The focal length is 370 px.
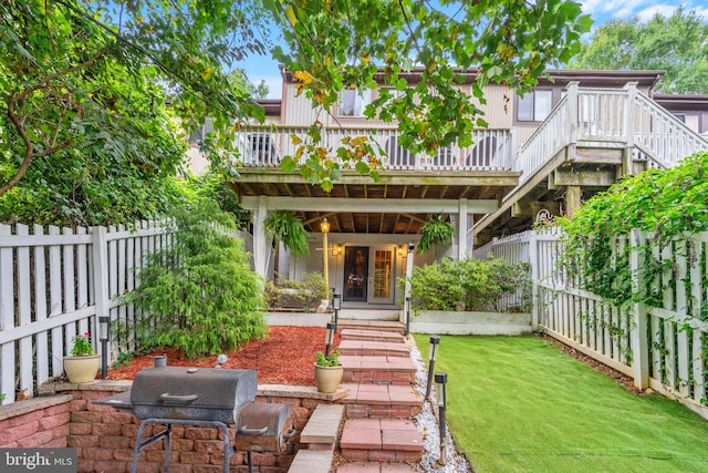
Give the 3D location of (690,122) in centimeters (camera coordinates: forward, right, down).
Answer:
(1320, 1197, -405)

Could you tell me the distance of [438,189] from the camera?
7219 millimetres

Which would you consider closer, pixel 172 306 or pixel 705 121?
pixel 172 306

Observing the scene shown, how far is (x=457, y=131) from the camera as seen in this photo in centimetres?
263

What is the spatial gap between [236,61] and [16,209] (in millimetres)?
2848

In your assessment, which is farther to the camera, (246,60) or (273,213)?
(273,213)

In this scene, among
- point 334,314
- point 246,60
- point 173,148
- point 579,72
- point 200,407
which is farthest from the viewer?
point 579,72

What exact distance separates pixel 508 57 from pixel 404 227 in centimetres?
797

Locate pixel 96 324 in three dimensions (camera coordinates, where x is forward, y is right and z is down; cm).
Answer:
(380, -263, 89)

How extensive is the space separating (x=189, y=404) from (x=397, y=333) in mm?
4226

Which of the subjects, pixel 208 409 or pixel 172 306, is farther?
pixel 172 306

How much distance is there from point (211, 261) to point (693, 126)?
17.0 meters

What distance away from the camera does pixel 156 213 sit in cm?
515

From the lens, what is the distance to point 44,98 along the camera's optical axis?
357cm

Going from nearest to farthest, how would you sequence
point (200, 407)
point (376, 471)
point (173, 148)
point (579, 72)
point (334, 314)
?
point (200, 407) → point (376, 471) → point (173, 148) → point (334, 314) → point (579, 72)

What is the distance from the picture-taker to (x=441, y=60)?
272 cm

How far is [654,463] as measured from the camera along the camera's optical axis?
265 cm

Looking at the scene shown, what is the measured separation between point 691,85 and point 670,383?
22.7 meters

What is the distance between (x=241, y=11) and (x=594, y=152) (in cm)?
578

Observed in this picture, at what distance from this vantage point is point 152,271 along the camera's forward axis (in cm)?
433

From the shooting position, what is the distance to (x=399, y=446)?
2.88 m

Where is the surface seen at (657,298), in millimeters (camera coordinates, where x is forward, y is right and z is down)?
(3621, 2962, 604)

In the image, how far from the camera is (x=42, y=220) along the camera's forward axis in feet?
13.7
